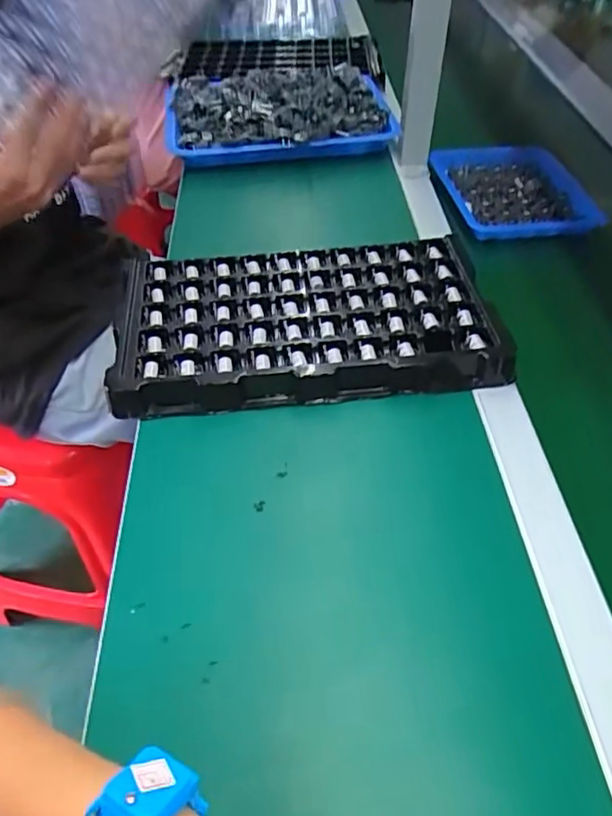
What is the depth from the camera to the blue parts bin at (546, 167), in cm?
82.3
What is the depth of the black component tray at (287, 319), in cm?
61.0
